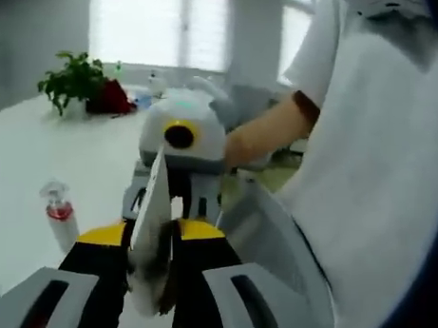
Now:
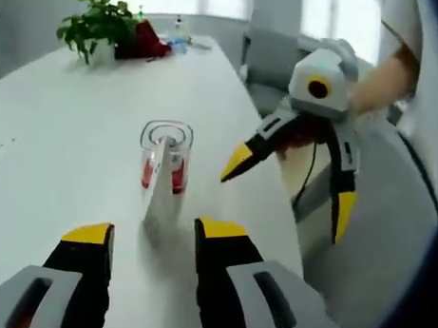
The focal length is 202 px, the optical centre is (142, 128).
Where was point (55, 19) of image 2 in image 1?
[47, 60]
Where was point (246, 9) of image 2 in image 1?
[224, 62]
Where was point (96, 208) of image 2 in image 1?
[37, 227]
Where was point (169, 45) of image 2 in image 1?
[135, 102]
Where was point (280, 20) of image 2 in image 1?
[257, 71]
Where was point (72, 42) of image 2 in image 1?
[51, 93]
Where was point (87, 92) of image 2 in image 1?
[54, 143]
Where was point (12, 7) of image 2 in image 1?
[10, 40]
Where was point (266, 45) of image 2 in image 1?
[237, 98]
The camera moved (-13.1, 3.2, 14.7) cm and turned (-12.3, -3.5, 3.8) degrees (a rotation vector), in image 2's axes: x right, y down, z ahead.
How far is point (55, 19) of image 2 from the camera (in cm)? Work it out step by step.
In image 1: (47, 60)
Lens distortion: too large to triangulate
Depth ≈ 222.8 cm
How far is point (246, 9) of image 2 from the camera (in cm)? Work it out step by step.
In image 1: (224, 62)
Lens distortion: too large to triangulate
Depth ≈ 178.9 cm
